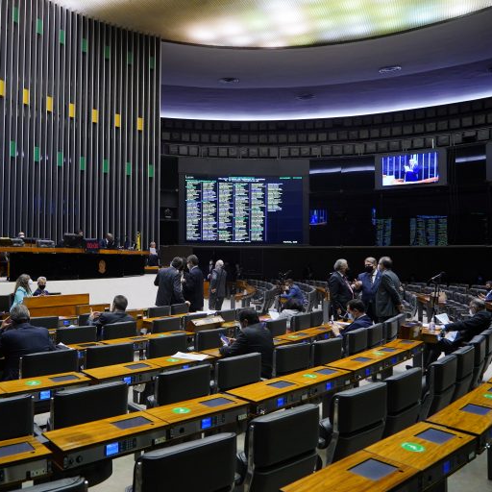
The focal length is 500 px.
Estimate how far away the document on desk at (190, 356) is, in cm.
408.2
